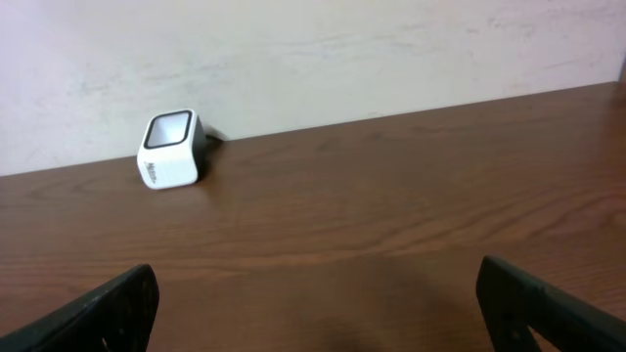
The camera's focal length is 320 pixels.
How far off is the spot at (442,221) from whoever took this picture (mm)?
~340 millimeters
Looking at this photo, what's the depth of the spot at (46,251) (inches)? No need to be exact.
~16 inches
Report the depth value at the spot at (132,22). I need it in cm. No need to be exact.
~51 centimeters
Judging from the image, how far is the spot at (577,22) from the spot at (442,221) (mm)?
~442 millimeters
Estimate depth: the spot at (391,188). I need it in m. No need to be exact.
~0.40 meters
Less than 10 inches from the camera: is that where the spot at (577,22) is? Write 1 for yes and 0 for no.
0
